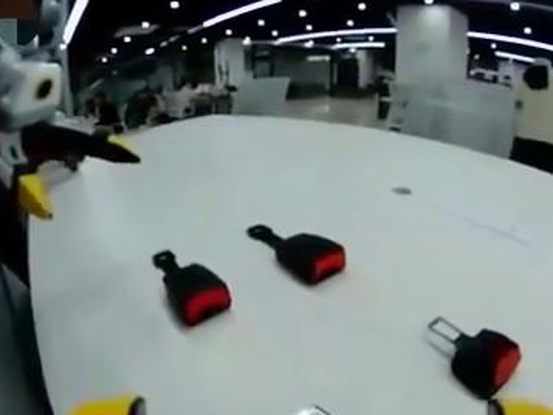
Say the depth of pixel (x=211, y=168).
30.9 inches
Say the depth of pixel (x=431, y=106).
51.4 inches
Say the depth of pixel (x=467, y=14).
170.2 inches
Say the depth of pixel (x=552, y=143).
68.3 inches
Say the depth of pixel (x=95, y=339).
10.5 inches
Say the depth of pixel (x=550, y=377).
7.0 inches
